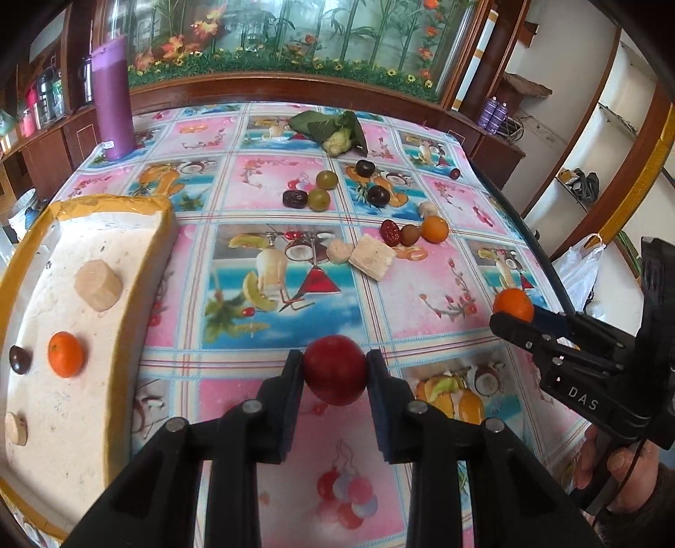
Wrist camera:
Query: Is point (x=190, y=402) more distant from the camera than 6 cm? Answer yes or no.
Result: Yes
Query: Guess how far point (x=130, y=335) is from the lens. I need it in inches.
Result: The depth of point (x=130, y=335) is 5.0 in.
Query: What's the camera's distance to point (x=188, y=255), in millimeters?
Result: Measured from the camera, point (x=188, y=255) is 202 mm away.
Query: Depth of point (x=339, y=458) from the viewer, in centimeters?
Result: Looking through the camera, point (x=339, y=458) is about 14.0 cm away.
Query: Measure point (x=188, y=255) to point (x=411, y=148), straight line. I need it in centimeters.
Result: The vector from point (x=188, y=255) to point (x=411, y=148) has a length of 43.6 cm.
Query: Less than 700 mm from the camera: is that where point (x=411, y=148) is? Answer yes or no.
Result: Yes
